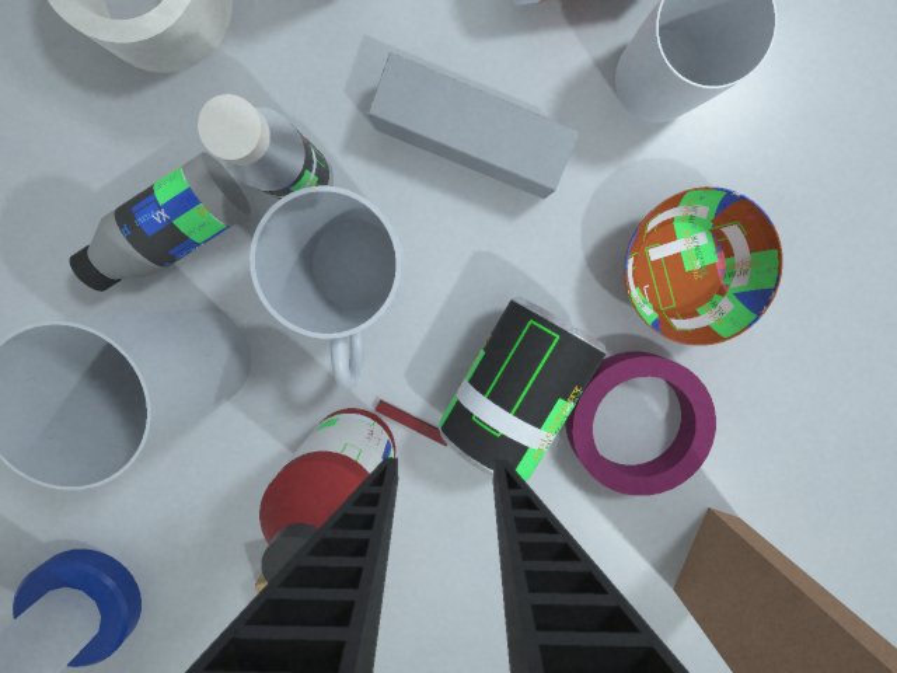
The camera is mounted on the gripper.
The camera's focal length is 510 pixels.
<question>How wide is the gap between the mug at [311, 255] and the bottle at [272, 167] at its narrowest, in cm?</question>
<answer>1.2 cm</answer>
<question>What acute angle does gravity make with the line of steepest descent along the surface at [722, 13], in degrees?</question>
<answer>2 deg</answer>
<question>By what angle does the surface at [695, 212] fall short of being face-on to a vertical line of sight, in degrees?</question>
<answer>54 deg</answer>
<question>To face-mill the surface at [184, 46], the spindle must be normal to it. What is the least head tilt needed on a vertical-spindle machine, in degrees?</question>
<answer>90 deg</answer>
